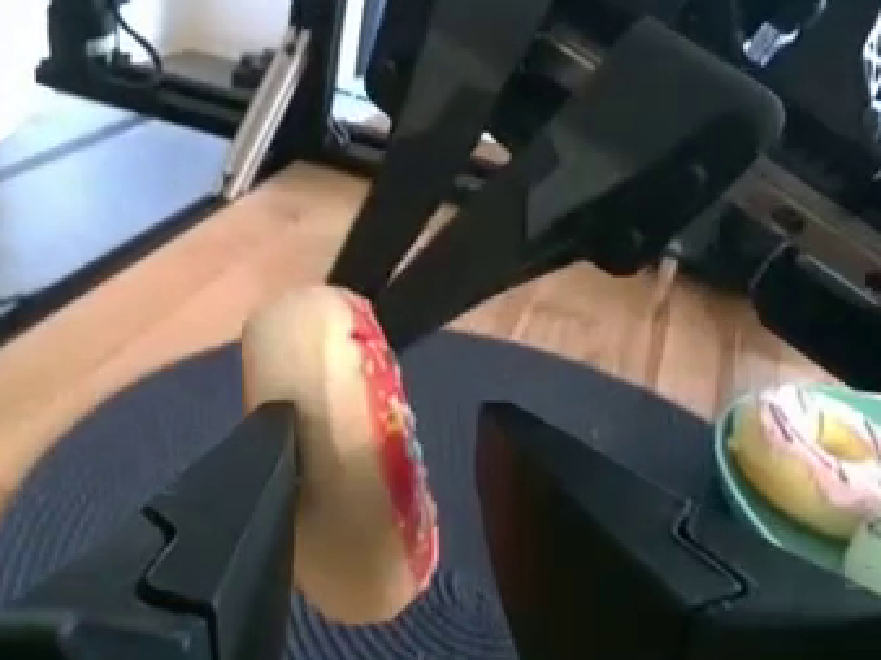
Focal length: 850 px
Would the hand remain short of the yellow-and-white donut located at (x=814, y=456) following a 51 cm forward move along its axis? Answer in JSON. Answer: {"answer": false}
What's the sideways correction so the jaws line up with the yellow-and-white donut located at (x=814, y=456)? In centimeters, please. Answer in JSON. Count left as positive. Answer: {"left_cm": -21.3}
